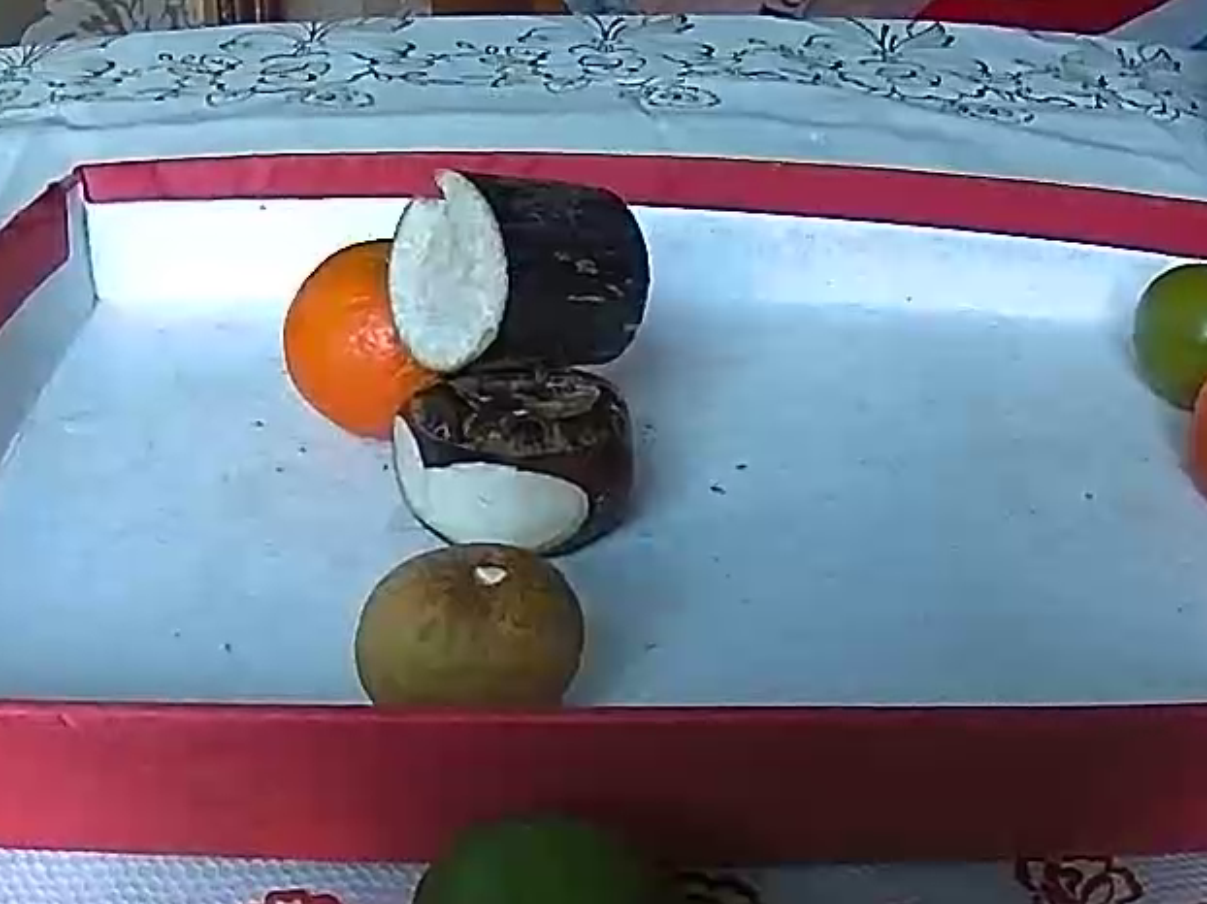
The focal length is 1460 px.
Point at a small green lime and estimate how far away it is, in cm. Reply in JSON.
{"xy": [1194, 317], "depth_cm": 28.4}
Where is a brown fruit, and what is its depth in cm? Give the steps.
Position in the image: (460, 623)
Edges: (358, 627), (583, 627)
Size in the image = 583 - 358 = 225 px
Physical size ≈ 3.0 cm
Distance = focal length · physical size / size in the image = 1460 · 3.0 / 225 = 19.5 cm
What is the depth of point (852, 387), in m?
0.30
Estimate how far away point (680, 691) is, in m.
0.22
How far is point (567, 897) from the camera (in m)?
0.14
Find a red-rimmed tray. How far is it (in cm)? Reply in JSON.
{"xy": [51, 588], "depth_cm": 24.1}
